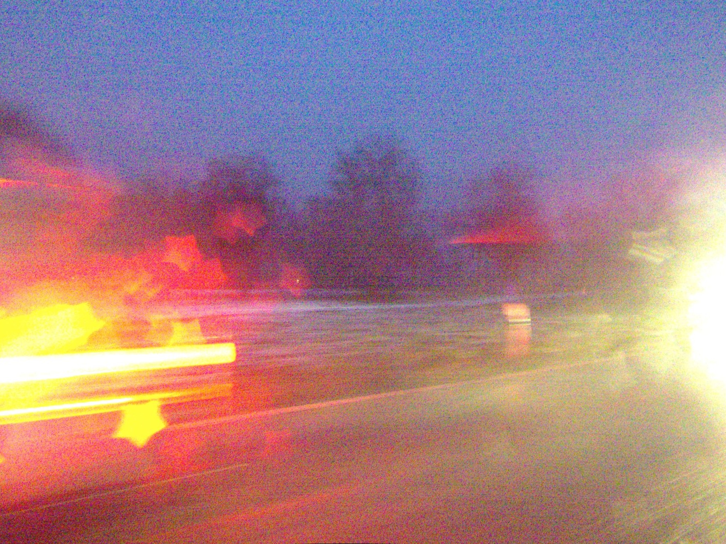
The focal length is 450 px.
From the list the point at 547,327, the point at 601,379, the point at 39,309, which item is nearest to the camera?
the point at 39,309

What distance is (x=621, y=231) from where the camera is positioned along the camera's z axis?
4642 cm

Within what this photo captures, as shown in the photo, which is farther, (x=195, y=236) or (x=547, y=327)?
(x=547, y=327)

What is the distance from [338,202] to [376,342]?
14.2 meters

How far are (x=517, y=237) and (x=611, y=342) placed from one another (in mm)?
23264

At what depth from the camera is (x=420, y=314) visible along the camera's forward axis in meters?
15.0

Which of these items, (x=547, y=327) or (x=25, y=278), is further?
(x=547, y=327)

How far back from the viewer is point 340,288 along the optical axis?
30.9 metres

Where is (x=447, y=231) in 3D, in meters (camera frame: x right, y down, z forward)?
(7.04, -3.23, 37.59)

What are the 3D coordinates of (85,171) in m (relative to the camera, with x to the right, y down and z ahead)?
(-1.26, -0.44, 2.00)

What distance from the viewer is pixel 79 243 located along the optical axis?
198 cm

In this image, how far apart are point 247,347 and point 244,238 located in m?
0.55

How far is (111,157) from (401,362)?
6165 millimetres

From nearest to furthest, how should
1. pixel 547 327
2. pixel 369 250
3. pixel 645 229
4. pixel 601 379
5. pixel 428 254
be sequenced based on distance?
pixel 601 379 → pixel 547 327 → pixel 369 250 → pixel 645 229 → pixel 428 254

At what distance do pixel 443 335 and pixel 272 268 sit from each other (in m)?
8.63

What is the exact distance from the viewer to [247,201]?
2.32m

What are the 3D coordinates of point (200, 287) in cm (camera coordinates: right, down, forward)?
(-83, 7, 225)

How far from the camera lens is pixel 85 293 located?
6.41 feet

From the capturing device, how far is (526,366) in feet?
24.8

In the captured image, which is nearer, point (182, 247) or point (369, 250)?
point (182, 247)

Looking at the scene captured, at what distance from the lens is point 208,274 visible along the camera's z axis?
7.48 feet

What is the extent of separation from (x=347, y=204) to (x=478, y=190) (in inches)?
541

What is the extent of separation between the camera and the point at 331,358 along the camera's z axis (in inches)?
315
